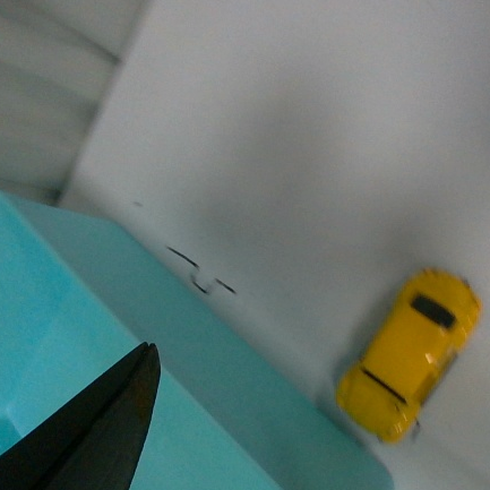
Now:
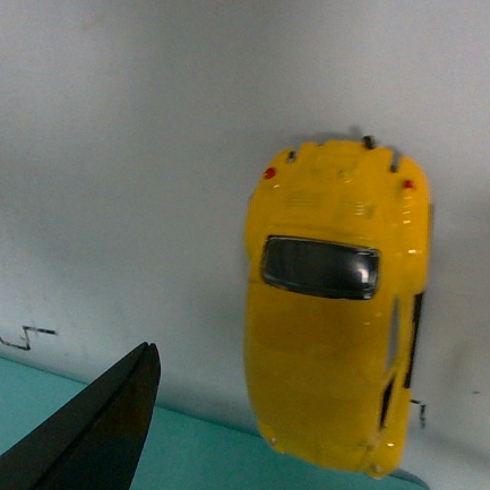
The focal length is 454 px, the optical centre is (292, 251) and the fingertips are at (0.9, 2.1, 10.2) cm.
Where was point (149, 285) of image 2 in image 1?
[317, 295]
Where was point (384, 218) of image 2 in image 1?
[461, 311]
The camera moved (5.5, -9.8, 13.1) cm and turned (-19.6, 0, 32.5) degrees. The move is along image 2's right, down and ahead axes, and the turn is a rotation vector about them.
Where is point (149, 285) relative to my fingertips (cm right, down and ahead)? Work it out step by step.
Same point in image 1: (317, 295)
Lens distortion: small
Without the rotation = (317, 295) rotated by (19.6, 0, -32.5) degrees = (294, 124)
Shift in y = 124 - 285 = -161 px
Pixels from centre = 124 - 251 = -127 px
Depth = (focal length * move down - pixels from centre * move ahead) / shift = (454 * (-9.8) - (-127) * 13.1) / (-161) = (-4449.2 - (-1663.7)) / (-161) = -2785.5 / (-161) = 17.3 cm
Right of the camera = (x - centre x) * depth / focal length = (149 - 292) * 17.3 / 454 = -5.4 cm
Down from the camera = (y - centre y) * depth / focal length = (285 - 251) * 17.3 / 454 = 1.3 cm
From the fingertips = (right, down, depth) - fingertips = (-5.4, 1.3, 17.3) - (0.9, 2.1, 10.2) = (-6.3, -0.8, 7.1) cm
Between the fingers? no
